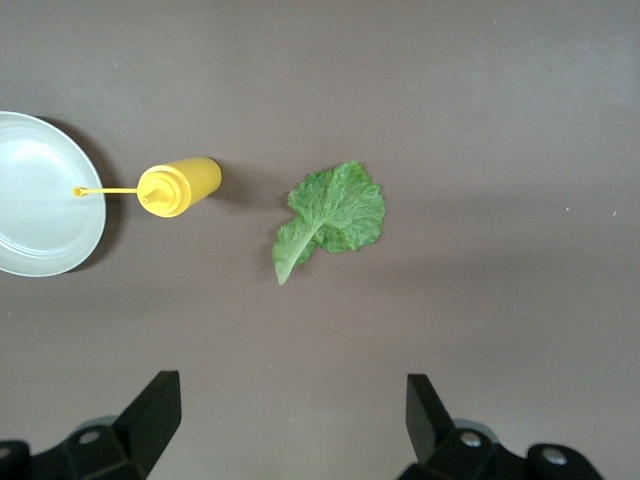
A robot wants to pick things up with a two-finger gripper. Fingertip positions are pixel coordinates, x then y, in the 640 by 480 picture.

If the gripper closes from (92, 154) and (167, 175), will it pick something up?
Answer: No

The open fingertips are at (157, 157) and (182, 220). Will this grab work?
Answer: Yes

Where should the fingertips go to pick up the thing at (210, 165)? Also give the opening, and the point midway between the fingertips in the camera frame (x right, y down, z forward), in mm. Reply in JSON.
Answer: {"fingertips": [[154, 154], [186, 223]], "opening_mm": 69, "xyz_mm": [-142, -49, 363]}

